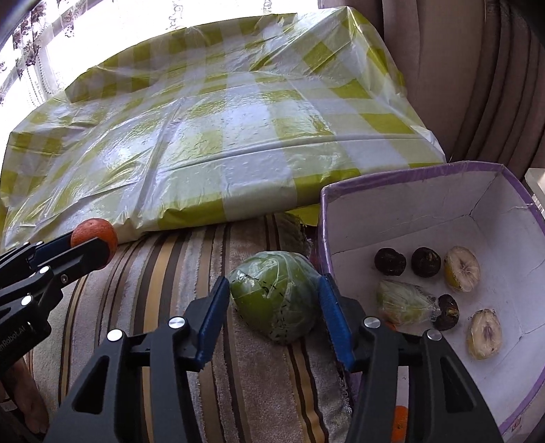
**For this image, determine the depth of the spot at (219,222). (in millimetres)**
170

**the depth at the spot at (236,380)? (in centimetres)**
8.8

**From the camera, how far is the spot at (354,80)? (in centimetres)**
29.2

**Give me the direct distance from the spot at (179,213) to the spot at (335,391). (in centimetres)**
16.9

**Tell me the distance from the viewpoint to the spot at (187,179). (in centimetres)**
18.1

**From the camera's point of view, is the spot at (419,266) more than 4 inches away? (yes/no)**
yes

